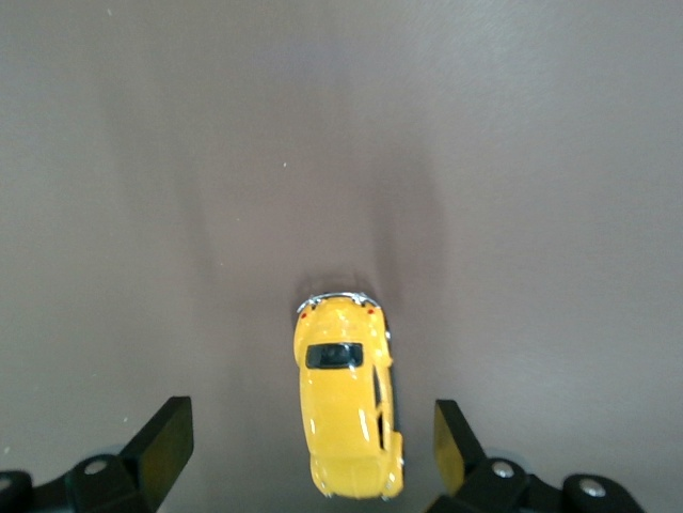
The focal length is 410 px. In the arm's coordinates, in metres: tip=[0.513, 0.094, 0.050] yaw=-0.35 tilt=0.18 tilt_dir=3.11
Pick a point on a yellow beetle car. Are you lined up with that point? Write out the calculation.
Yellow beetle car: at (343, 357)
Going straight down, the gripper lands at: (325, 389)
Offset right in the picture ≈ 0.007 m
Offset up in the picture ≈ 0.013 m
Picture right, in the arm's axes = (cos(yaw), sin(yaw)) = (cos(-0.35), sin(-0.35)) = (0.939, -0.343)
Picture up, in the arm's axes = (-sin(yaw), cos(yaw)) = (0.343, 0.939)
Move = offset right × picture right + offset up × picture up = 0.007 × (0.939, -0.343) + 0.013 × (0.343, 0.939) = (0.011, 0.010) m
Target = tip + move = (0.513, 0.094) + (0.011, 0.010) = (0.524, 0.104) m
Distance to move = √(0.011² + 0.010²) = 0.015 m
Lined up (within 0.02 m)? 0.015 < 0.02, so yes
